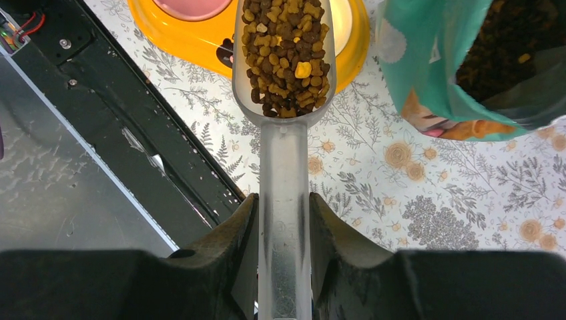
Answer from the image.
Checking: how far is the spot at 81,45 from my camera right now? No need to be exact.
About 42 cm from the camera.
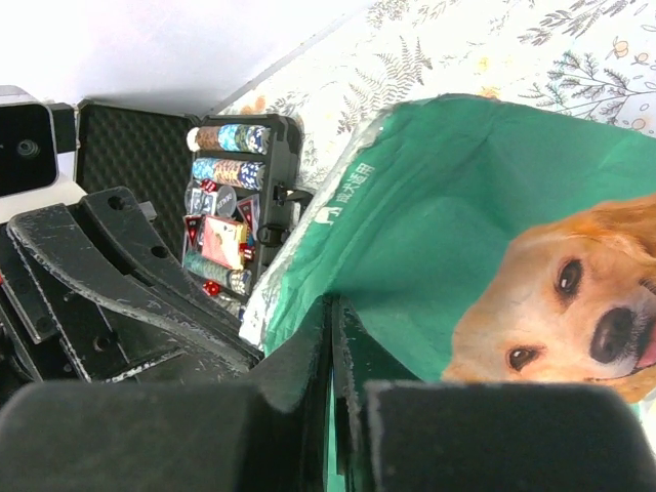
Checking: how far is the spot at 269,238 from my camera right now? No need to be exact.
About 63 cm from the camera.
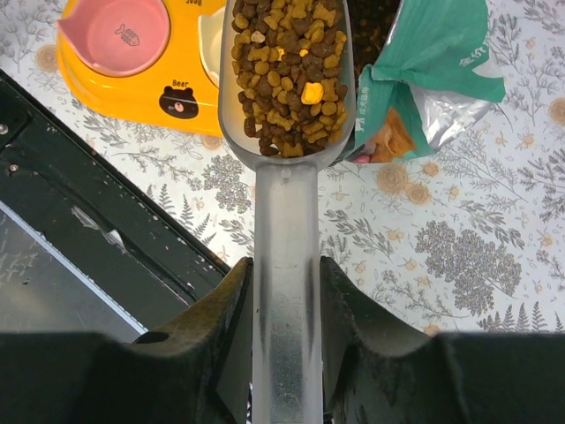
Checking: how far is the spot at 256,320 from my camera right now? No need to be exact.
About 14 cm from the camera.
